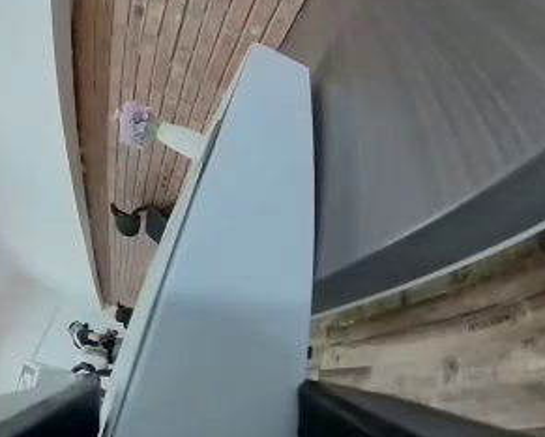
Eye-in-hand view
Pixel [25, 226] and pixel [250, 38]: which of them is farther from the lens?
pixel [25, 226]
Give me the range from the camera to pixel [44, 79]. I need it in metres. Number only.
0.775
Which would the camera see as farther away: pixel [257, 32] or pixel [15, 362]?
pixel [15, 362]
From the camera's point of view, is pixel [203, 72] or pixel [96, 278] farther away?
pixel [96, 278]
How much is the distance from pixel [250, 38] to pixel [15, 362] (metres)? Number only.
5.254
How far from pixel [44, 79] is pixel [96, 278] (metres)? Number only.
2.597
